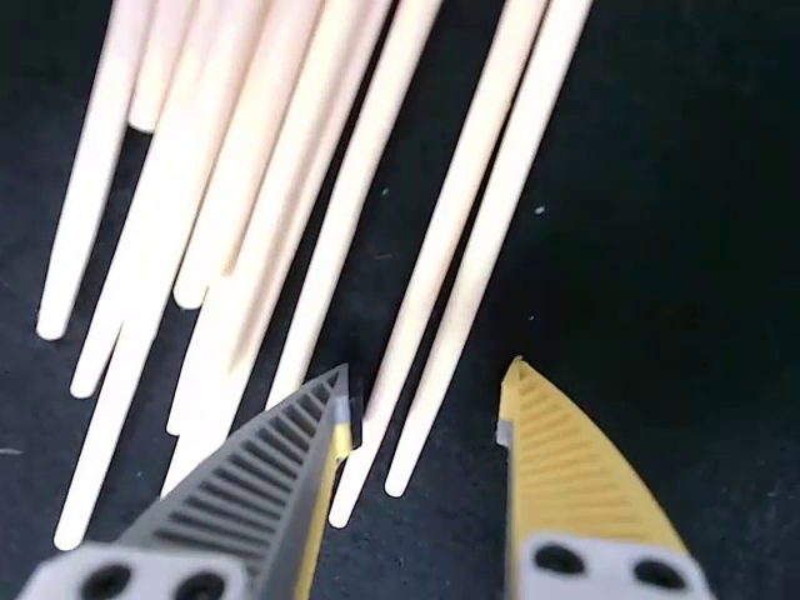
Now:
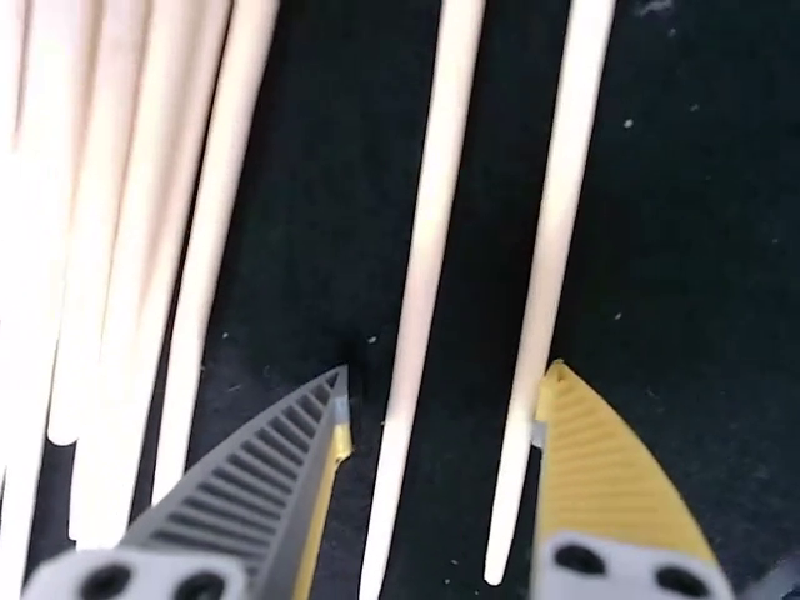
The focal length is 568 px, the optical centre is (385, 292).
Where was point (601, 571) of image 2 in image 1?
on the gripper
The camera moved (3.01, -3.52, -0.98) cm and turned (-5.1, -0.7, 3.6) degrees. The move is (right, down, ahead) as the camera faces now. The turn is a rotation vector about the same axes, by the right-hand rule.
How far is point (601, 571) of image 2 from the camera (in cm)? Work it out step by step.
In image 1: it moves with the camera, so can't triangulate
Estimated depth ~ 7.2 cm
